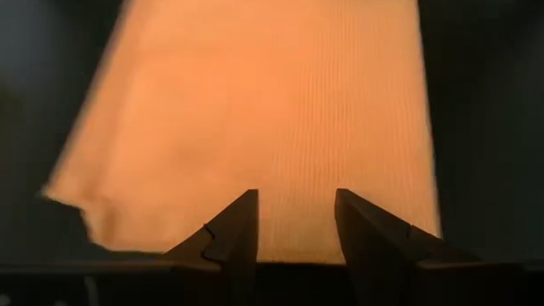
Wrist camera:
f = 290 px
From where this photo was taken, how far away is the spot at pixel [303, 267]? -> 0.118 metres
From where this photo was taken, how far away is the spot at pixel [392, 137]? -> 0.135 metres
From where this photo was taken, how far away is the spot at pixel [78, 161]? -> 0.142 metres
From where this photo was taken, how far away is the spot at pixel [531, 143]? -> 0.135 metres
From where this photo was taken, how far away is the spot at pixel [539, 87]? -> 0.144 metres
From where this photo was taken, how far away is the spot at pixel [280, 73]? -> 0.150 metres
